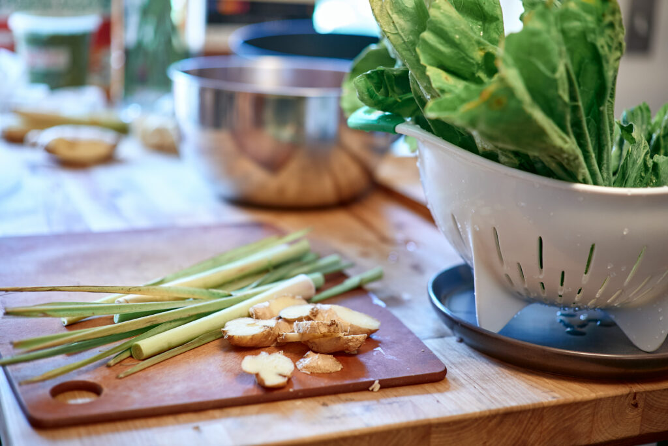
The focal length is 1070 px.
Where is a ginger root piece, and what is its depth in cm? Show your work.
Position in the image: (333, 313)
Endpoints: (280, 310), (379, 325)
Size in the image = √((379 − 280)² + (325 − 310)²) = 100 px
Physical size ≈ 7.8 cm
Depth = focal length × physical size ÷ size in the image = 1070 × 7.8 ÷ 100 = 83.5 cm
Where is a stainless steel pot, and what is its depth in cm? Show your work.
Position in the image: (272, 130)
Endpoints: (173, 90), (372, 170)
Size in the image = √((372 − 173)² + (170 − 90)²) = 214 px
Physical size ≈ 23.6 cm
Depth = focal length × physical size ÷ size in the image = 1070 × 23.6 ÷ 214 = 118.0 cm
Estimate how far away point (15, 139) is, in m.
1.450
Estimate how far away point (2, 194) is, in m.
1.189
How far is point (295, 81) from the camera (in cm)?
138.3
